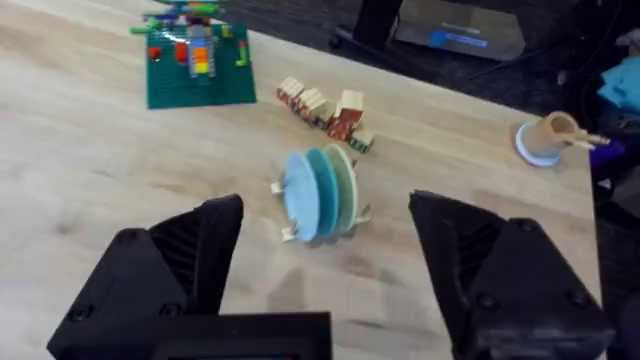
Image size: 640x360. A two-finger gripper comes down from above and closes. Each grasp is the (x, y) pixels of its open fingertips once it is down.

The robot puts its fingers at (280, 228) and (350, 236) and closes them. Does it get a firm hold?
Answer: No

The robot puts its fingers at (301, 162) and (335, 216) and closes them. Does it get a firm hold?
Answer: No

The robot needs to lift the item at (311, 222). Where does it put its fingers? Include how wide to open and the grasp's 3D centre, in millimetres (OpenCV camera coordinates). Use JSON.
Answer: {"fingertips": [[277, 163], [332, 152]], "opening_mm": 71, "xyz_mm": [-24, -21, 455]}

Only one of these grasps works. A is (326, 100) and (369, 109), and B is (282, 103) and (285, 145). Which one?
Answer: A

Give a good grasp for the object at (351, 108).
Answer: [[330, 103], [365, 115]]

